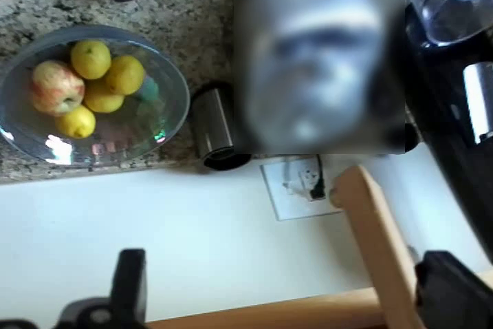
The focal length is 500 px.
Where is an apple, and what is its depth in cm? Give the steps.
Pixel: (57, 84)
Edge pixels: (57, 61), (57, 115)
Size in pixels = 115 − 61 = 54 px
Actual size ≈ 8.2 cm
Distance from the camera = focal length × actual size ÷ size in pixels = 500 × 8.2 ÷ 54 = 75.9 cm
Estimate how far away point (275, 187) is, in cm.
96.5
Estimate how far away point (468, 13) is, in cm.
65.0
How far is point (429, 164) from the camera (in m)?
1.03
